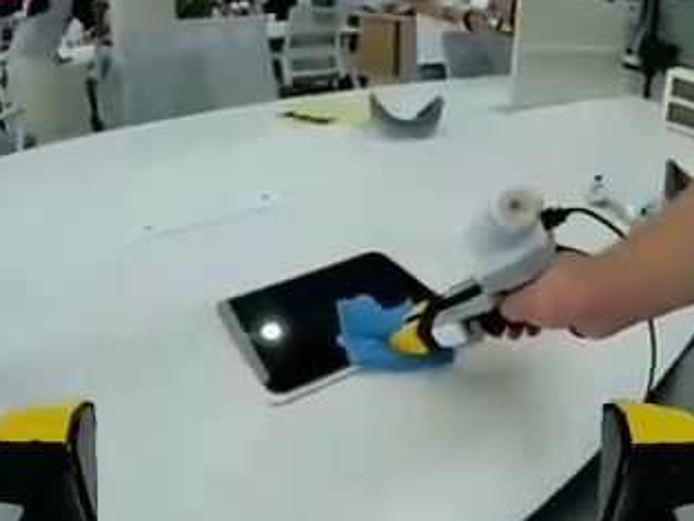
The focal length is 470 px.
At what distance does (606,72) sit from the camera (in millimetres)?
1496

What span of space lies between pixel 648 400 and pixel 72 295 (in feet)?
2.225

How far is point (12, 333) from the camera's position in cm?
45.7

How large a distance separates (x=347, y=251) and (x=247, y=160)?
1.250 feet

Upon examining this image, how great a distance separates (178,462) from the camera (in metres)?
0.355

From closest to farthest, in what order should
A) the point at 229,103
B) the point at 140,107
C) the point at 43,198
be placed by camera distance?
the point at 43,198 → the point at 140,107 → the point at 229,103

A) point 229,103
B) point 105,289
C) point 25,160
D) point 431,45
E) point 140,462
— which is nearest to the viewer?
point 140,462

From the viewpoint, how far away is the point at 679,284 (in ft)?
0.850

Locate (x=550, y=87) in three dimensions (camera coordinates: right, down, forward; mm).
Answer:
(656, -534, 1329)

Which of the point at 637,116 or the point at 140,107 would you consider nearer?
the point at 140,107

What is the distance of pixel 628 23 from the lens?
1.462 metres

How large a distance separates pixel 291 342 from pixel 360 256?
0.589 feet

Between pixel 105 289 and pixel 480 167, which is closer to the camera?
pixel 105 289

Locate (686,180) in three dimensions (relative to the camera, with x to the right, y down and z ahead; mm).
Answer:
(658, -132, 731)

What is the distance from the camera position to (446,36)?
162.2 cm

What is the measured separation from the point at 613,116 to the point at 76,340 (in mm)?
1559

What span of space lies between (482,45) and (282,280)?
1546 mm

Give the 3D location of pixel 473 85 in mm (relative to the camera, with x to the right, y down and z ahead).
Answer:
(454, -613, 1549)

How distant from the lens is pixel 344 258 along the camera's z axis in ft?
2.039

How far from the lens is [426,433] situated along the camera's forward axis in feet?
1.286

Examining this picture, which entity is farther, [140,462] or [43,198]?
[43,198]

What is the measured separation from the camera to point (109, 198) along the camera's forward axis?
0.758 meters

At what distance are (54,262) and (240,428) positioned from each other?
0.403 m
